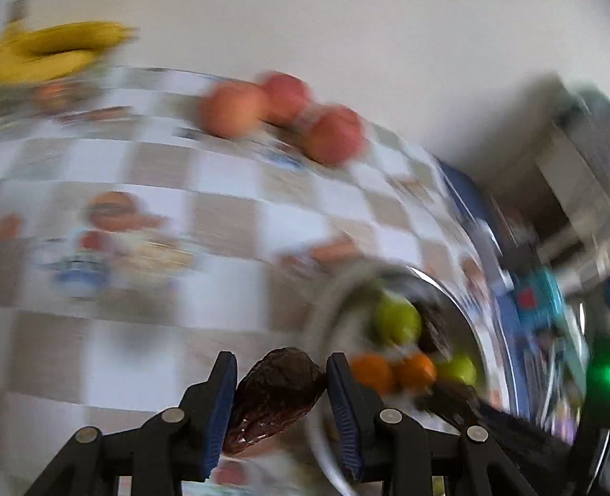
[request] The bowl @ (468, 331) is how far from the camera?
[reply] The bowl @ (468, 331) lies at roughly 29.2 centimeters from the camera.
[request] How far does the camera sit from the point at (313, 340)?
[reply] The depth of the point at (313, 340) is 19.8 centimeters.
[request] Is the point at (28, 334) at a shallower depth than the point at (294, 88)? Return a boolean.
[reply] True
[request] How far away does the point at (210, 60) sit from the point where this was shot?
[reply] In this image, the depth of the point at (210, 60) is roughly 36.2 centimeters.
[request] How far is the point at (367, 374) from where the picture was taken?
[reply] The z-distance from the camera to the point at (367, 374) is 20.6 centimeters.
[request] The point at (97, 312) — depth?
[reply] In camera coordinates, the point at (97, 312) has a depth of 16.9 centimeters.
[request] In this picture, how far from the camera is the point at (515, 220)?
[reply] In camera coordinates, the point at (515, 220) has a depth of 59.3 centimeters.
